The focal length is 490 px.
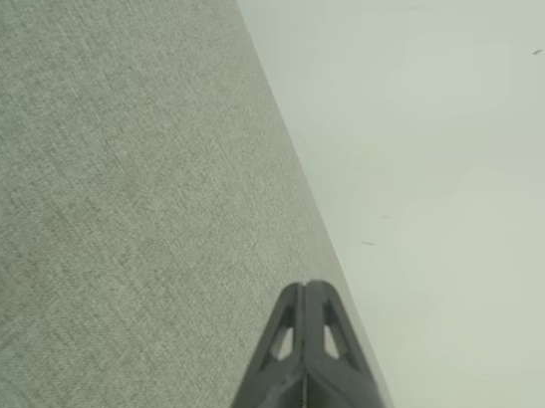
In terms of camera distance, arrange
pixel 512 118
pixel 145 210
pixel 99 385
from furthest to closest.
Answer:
pixel 512 118 > pixel 145 210 > pixel 99 385

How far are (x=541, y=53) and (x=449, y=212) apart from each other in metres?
0.174

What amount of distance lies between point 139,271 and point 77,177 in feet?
0.164

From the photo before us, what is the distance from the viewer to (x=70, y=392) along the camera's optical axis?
0.561ft

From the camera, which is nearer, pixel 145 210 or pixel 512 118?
pixel 145 210

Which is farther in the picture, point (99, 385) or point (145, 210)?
point (145, 210)

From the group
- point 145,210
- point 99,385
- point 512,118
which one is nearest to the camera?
point 99,385

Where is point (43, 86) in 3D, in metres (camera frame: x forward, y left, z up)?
(0.213, 0.095, 0.048)

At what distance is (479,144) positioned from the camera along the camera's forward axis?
1.651 feet

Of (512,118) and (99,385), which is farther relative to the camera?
(512,118)

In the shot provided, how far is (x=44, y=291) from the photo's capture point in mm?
177

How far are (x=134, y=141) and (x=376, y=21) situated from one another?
358 millimetres

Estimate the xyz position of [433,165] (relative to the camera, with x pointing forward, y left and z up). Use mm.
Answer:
(518, -171, 40)

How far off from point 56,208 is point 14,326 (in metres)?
0.052

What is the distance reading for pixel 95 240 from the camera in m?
0.209

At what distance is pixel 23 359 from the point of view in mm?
160

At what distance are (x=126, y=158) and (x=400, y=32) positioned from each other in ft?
1.202

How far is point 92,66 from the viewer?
0.250 metres

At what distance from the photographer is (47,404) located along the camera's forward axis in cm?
16.2

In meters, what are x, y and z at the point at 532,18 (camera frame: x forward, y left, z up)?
(0.475, -0.248, 0.177)

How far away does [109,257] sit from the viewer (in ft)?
0.700

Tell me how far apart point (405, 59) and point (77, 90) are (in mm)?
370

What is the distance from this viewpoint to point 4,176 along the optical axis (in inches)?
7.06
